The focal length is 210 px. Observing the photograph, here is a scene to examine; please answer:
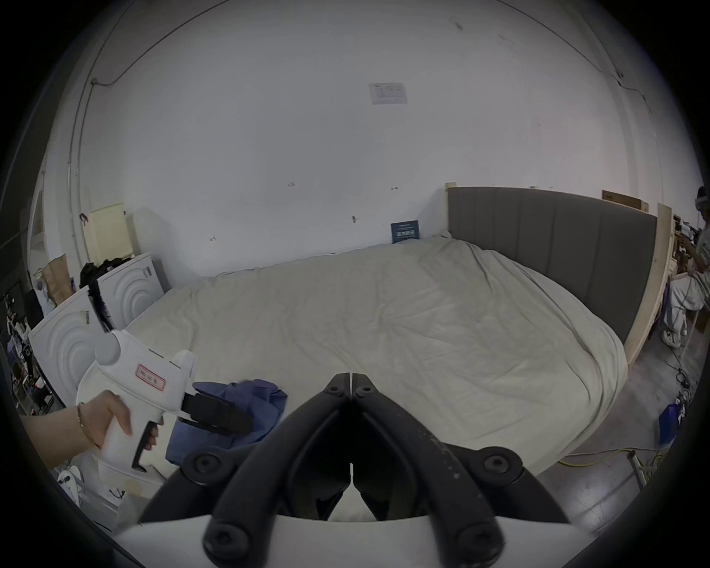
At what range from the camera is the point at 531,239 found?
0.51 metres

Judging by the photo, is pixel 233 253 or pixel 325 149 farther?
pixel 233 253

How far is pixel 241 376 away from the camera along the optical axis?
1.310 feet

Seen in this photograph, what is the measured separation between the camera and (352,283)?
764 millimetres

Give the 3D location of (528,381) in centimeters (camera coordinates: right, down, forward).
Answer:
(31.5, 17.5, 27.0)

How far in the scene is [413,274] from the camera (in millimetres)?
739

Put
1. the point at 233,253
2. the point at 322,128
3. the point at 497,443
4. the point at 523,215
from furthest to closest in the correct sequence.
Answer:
the point at 233,253 > the point at 322,128 > the point at 523,215 > the point at 497,443

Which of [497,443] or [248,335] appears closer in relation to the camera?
[497,443]

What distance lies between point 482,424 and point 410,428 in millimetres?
299

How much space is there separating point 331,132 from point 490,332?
125.1 centimetres

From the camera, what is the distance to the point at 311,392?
14.06 inches

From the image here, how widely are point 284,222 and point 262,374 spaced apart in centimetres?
102.2

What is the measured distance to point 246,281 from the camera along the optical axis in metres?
1.00

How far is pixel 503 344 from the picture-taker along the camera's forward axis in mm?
366

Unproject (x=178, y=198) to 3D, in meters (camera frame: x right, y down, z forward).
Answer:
(-1.263, -0.615, 1.068)

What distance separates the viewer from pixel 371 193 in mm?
1174

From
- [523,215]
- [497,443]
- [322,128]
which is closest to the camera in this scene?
[497,443]

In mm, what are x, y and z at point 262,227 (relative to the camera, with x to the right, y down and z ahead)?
(-584, -358, 1214)

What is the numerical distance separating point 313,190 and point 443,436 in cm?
125.9

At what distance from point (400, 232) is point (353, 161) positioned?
522mm

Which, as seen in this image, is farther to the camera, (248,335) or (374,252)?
(374,252)

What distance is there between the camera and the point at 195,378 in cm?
38.5

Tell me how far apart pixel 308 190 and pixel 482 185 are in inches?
45.33
